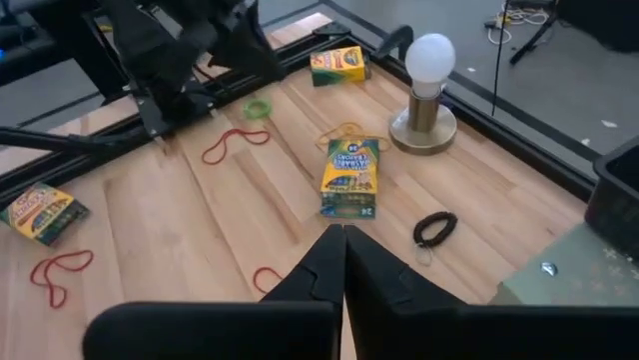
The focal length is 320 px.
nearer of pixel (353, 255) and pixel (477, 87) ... pixel (353, 255)
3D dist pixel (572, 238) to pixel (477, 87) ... 181.0 cm
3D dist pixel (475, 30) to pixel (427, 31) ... 30.5 cm
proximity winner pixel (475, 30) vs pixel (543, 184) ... pixel (543, 184)
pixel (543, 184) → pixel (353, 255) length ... 42.6 cm
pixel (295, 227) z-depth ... 42.1 cm
